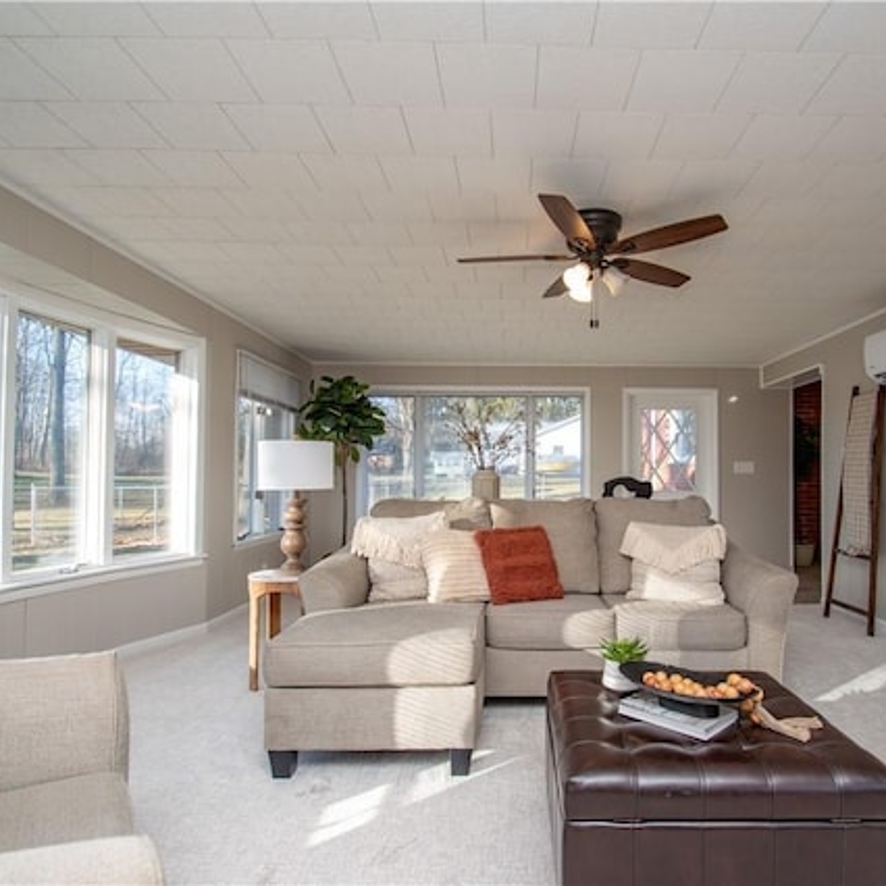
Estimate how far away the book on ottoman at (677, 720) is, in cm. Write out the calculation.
Endpoints: (617, 706), (735, 724)
Physical size ≈ 33.8 cm
Apparent size = sqrt((735 - 617)^2 + (724 - 706)^2) = 119 px
Focal length ≈ 670 px
Depth = focal length * physical size / apparent size = 670 * 33.8 / 119 = 190.3 cm
